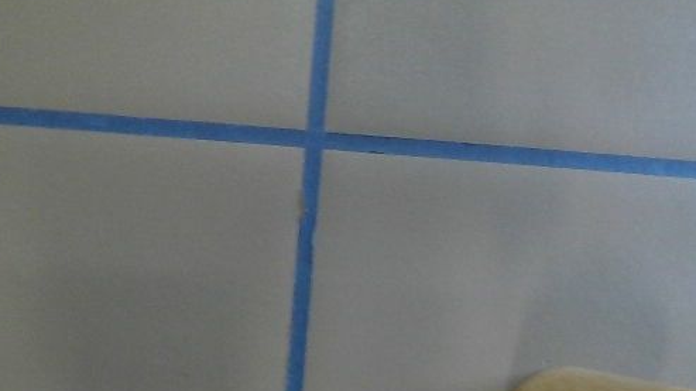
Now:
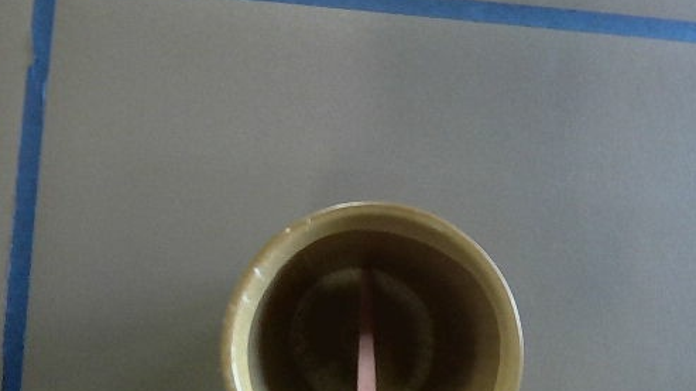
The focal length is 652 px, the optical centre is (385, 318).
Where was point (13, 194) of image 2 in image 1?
[289, 321]
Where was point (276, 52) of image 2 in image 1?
[497, 204]
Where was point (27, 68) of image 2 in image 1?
[299, 219]
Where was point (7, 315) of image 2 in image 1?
out of view
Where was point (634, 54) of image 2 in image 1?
out of view
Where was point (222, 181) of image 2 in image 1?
[455, 309]
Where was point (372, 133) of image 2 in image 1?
[574, 268]
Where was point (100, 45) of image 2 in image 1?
[358, 200]
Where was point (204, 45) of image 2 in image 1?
[440, 199]
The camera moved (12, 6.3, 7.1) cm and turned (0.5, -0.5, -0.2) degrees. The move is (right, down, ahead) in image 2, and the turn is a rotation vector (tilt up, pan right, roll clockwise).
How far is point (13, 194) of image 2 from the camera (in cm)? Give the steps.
Match in image 1: (289, 321)
Lens distortion: small
Without the rotation = (289, 321) rotated by (-0.5, 0.5, 0.2) degrees = (295, 326)
Disparity in x = 295 - 13 = 282 px
Pixels from centre = 295 - 385 = -90 px
Depth = (focal length * move right - pixels from centre * move ahead) / disparity = (652 * 12 - (-90) * 7.1) / 282 = (7824 - (-639)) / 282 = 8463 / 282 = 30.0 cm
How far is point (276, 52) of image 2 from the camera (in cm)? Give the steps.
Match in image 1: (497, 204)
Lens distortion: small
Without the rotation = (497, 204) rotated by (-0.5, 0.5, 0.2) degrees = (503, 210)
Disparity in x = 503 - 276 = 227 px
Pixels from centre = 503 - 385 = 118 px
Depth = (focal length * move right - pixels from centre * move ahead) / disparity = (652 * 12 - 118 * 7.1) / 227 = (7824 - 837.8) / 227 = 6986.2 / 227 = 30.8 cm
